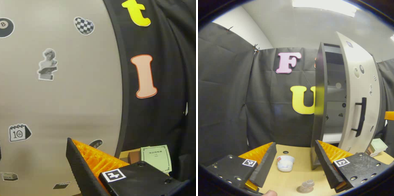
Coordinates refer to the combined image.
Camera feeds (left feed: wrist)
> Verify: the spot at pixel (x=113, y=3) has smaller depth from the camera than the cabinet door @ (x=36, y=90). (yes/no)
No.
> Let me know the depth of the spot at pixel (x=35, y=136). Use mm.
281 mm.
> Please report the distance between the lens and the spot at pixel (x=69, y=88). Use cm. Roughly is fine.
29 cm.
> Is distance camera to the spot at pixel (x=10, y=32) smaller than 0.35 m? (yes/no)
Yes.
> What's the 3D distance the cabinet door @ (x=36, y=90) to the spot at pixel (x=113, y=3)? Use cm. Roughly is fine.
97 cm.
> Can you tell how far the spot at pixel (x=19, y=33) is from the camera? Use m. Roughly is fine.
0.22 m.
